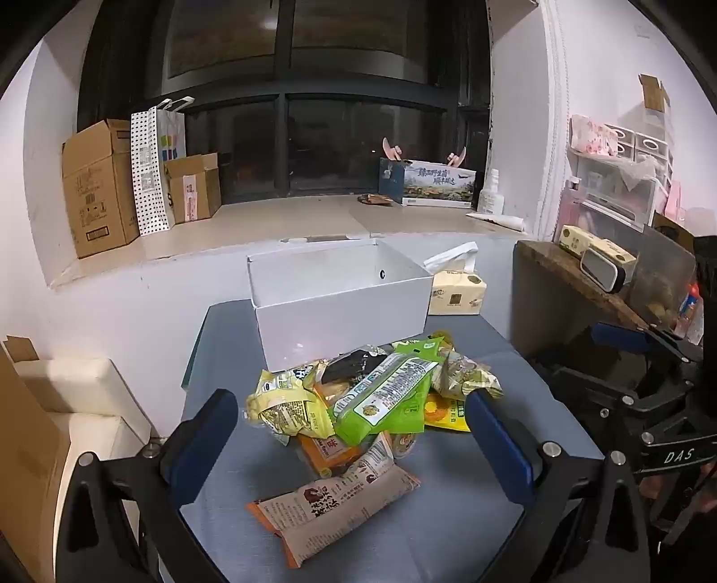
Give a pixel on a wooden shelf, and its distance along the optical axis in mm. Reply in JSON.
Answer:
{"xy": [583, 283], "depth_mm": 495}

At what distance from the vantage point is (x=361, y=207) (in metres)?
0.840

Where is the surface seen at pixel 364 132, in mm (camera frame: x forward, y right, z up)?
(951, 45, 722)

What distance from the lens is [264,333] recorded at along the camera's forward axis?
0.369 metres

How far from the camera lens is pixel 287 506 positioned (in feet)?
0.670

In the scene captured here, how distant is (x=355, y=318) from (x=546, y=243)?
0.726 m

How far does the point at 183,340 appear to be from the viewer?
1.983 feet

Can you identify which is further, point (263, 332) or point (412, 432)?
point (263, 332)

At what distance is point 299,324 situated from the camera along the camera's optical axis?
1.258ft

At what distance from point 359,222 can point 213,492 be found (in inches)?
25.36

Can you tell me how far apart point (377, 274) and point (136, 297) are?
0.589 metres

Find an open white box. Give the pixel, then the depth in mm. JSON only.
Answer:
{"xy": [341, 310], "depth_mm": 400}

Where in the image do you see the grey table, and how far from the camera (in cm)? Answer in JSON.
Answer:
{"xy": [448, 538], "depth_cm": 20.4}

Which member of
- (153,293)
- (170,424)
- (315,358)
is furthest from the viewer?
(170,424)

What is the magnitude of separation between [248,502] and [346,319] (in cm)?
28.8

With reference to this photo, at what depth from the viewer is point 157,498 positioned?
0.045 m

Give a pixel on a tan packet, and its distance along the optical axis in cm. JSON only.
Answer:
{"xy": [332, 507], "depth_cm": 20.6}

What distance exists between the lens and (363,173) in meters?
1.043

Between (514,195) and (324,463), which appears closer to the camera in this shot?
(324,463)

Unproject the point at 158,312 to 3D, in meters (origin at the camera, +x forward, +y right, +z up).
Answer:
(0.547, -0.472, -0.004)

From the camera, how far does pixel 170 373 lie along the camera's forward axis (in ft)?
2.122
